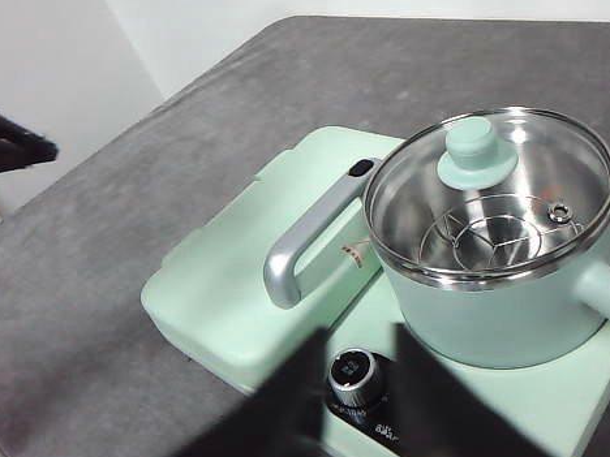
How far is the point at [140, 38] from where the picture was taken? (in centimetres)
about 155.7 cm
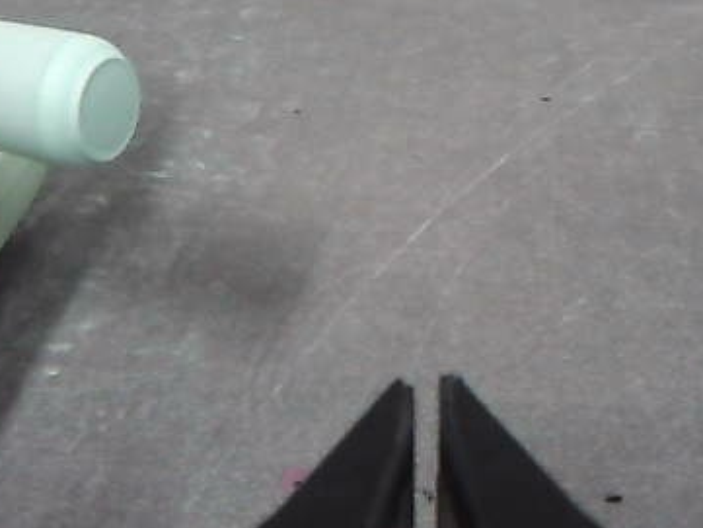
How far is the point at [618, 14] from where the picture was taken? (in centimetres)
about 53.1 cm
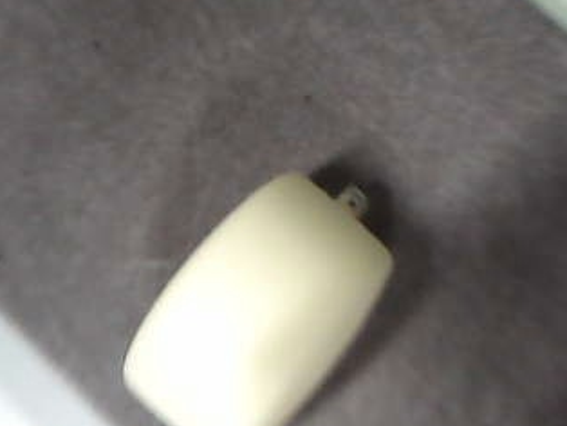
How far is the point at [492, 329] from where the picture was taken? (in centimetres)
about 18.5 cm
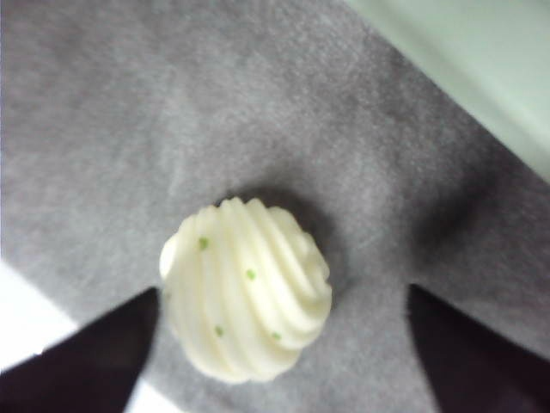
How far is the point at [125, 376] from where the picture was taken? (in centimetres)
about 10.2 cm
